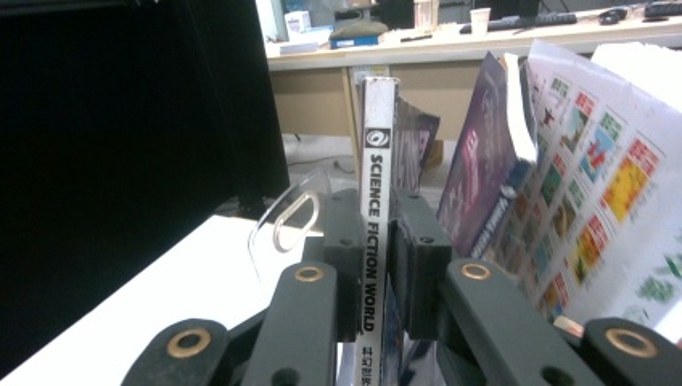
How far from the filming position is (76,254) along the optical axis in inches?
45.36

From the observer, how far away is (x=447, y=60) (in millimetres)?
1385

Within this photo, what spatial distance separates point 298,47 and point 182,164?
80.3 cm

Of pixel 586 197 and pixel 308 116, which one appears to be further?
pixel 308 116

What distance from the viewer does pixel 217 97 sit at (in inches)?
57.01

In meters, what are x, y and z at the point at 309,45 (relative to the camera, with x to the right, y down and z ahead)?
(-0.152, -0.723, 1.709)

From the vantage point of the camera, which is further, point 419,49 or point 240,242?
point 419,49

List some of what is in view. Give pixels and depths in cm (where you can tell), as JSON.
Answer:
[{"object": "magazine", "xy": [378, 209], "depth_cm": 9.0}, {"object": "clear stand", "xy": [280, 224]}]

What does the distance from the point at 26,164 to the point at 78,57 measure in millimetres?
361

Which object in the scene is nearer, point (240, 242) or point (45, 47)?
point (240, 242)

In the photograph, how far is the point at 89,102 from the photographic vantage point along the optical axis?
3.684ft

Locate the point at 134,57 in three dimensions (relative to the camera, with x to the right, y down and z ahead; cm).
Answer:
(-73.2, -48.4, 123.1)

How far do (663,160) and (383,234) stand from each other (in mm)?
105

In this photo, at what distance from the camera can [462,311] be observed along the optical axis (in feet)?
0.21

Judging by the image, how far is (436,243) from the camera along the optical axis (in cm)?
7.6

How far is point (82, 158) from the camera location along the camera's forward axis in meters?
1.13

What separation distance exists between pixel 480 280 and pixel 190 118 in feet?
5.26

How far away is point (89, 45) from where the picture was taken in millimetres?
1098
